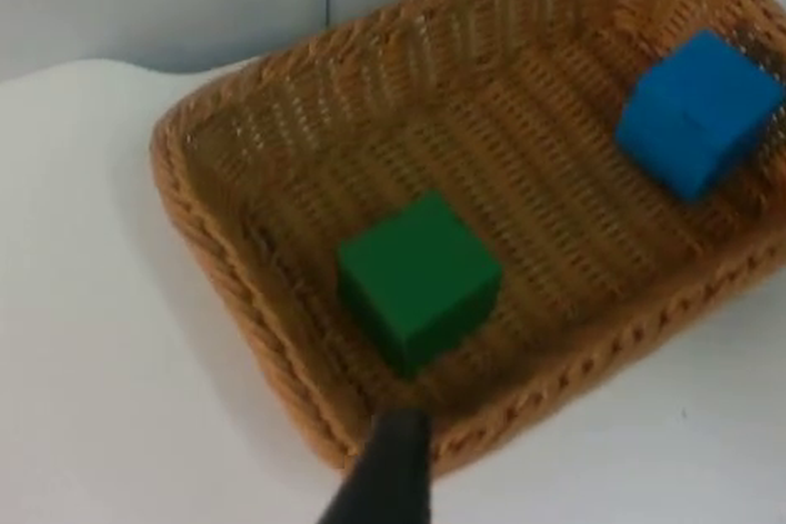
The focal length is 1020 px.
[request] Of the two objects the basket @ <482, 89> and the blue cube @ <696, 114>, which is shorter lengthwise in real life?
[reply] blue cube
[request] In the frame, is the basket @ <482, 89> to the right or to the left of the blue cube @ <696, 114>?
[reply] left
[request] Taking the green cube @ <418, 278> as the fixed target, in which direction, right or left, must the blue cube @ <696, 114> travel within the frame?
[reply] left
[request] The basket @ <482, 89> won't move. To reach it, does the green cube @ <418, 278> go up or down in the image?
[reply] up
[request] Is the width of the green cube @ <418, 278> small enough for fingers that open to 1 in?
[reply] No
[request] Starting at the green cube @ <418, 278> in the picture, would you move down or up to reach the blue cube @ <696, 114>?
[reply] up
